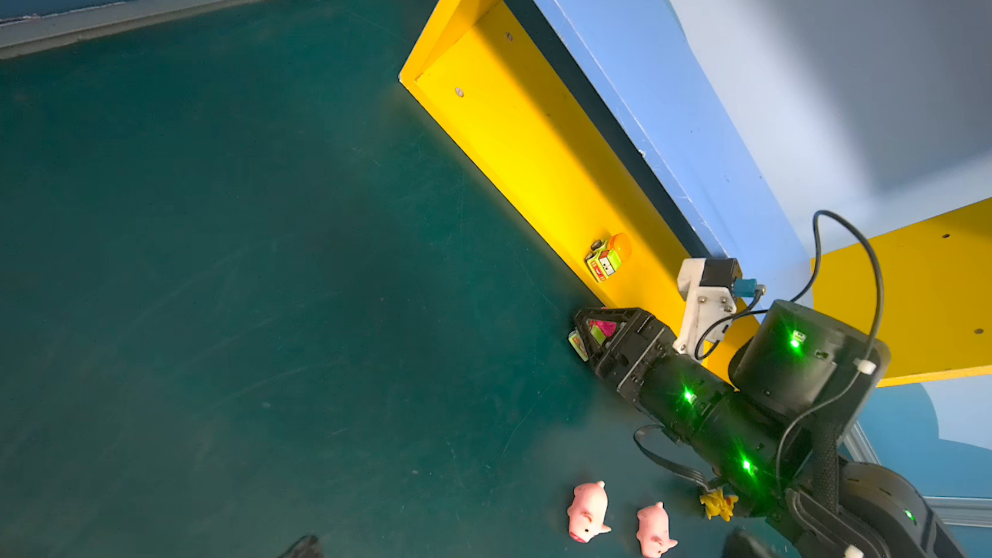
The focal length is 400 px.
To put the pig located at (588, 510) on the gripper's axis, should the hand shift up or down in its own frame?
Down

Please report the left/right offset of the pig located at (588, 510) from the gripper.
Right by 5.5 cm

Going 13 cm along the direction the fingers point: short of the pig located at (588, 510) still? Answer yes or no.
Yes

